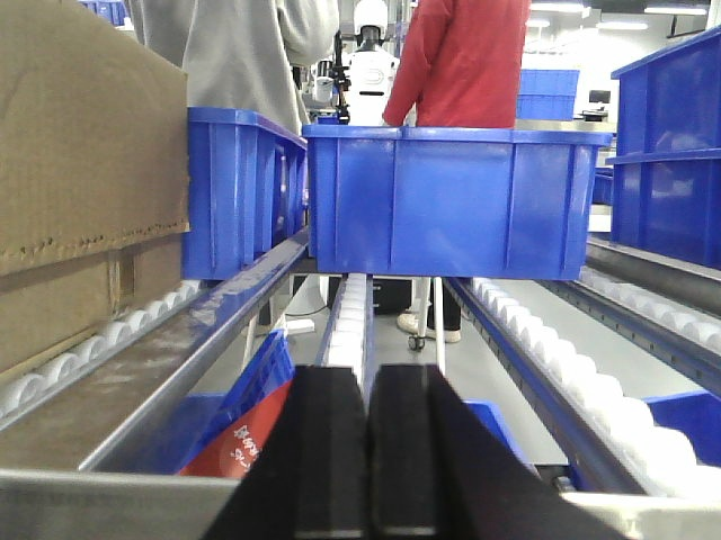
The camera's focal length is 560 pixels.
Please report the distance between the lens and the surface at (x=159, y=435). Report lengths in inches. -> 10.2 in
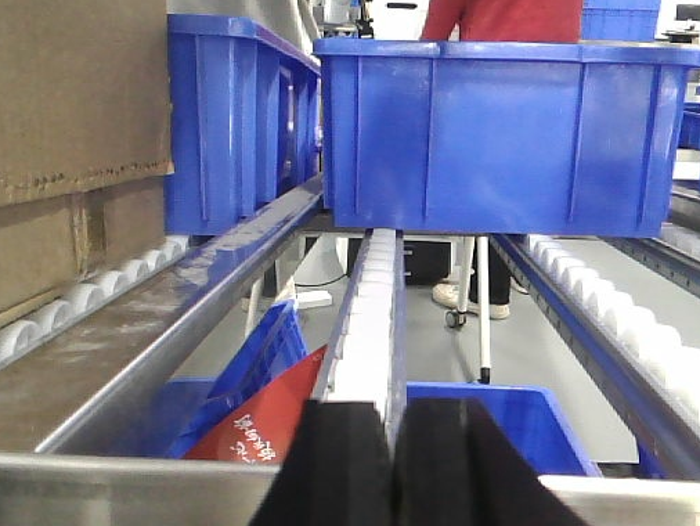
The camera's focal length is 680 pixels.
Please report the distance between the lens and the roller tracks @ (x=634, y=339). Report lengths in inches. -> 14.4 in
